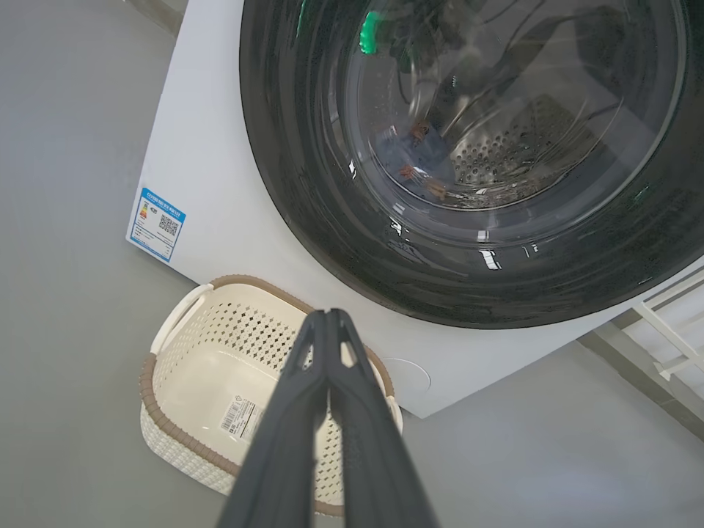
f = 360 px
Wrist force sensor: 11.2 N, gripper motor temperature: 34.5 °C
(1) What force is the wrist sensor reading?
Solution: 11.2 N
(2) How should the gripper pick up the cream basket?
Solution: Grip it firmly by its rim or a handle and lift it slowly, keeping it level.
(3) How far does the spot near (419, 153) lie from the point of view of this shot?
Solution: 38.9 cm from the camera.
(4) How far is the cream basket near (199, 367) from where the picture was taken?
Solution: Depth: 49.4 cm.
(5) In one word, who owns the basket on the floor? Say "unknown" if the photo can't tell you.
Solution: Unknown
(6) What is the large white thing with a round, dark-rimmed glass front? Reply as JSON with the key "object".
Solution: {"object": "washing machine"}
